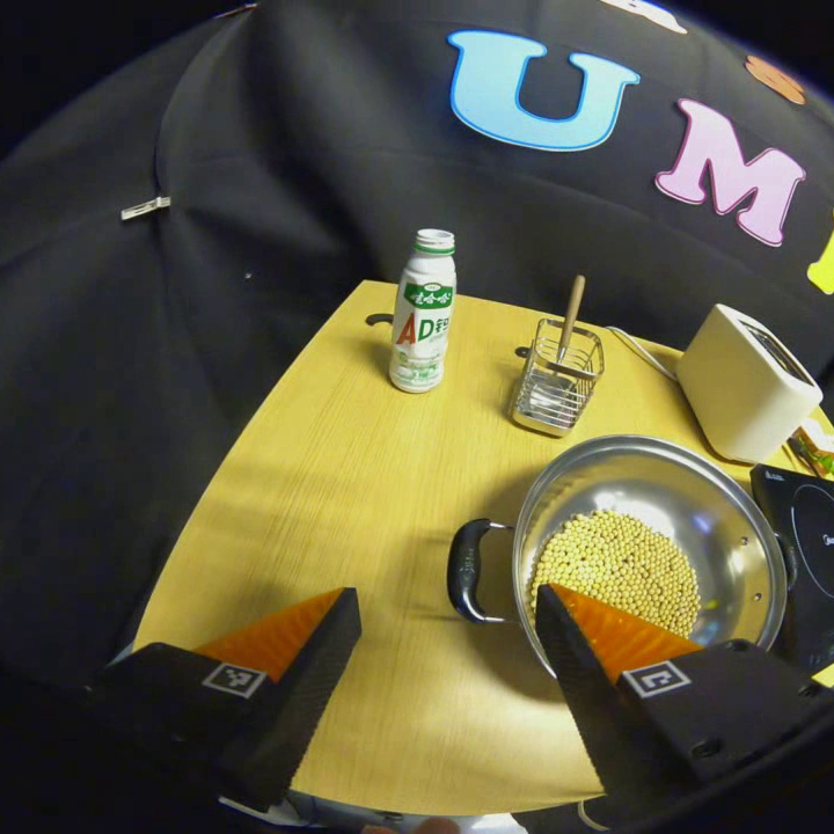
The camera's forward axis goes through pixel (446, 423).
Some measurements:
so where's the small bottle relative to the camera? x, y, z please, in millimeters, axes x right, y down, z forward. (-23, -144, 319)
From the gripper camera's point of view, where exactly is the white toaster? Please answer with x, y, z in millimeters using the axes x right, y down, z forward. (394, -44, 360)
